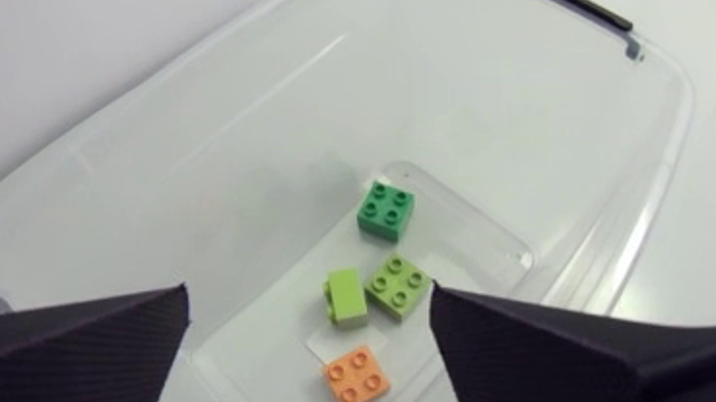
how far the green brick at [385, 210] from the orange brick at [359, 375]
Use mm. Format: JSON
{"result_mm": 115}
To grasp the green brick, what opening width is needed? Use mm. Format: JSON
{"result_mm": 37}
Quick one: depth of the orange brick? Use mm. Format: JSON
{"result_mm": 244}
